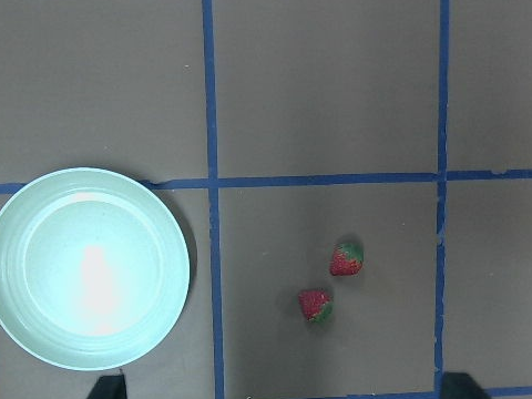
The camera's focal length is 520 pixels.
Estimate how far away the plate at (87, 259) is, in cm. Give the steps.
Real span ≈ 19.6 cm
Edges: (86, 167), (86, 369)
Span in pixels = 369 - 167 = 202 px
Depth = focal length × real span / span in pixels = 520 × 19.6 / 202 = 50.5 cm
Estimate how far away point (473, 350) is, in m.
0.562
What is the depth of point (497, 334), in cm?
56.2
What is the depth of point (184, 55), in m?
0.509
